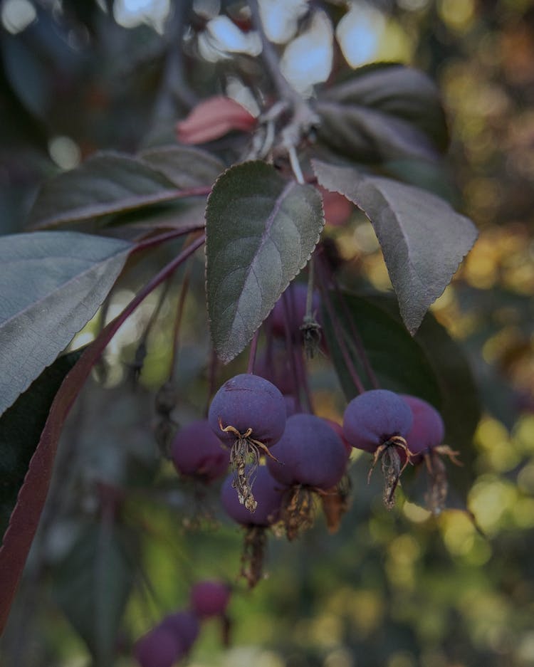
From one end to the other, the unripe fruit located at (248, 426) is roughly 1.1 inches.
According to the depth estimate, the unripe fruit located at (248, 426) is 8.8 inches from the camera.
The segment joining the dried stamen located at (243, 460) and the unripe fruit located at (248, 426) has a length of 0.3 inches.
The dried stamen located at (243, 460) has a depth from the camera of 9.0 inches.
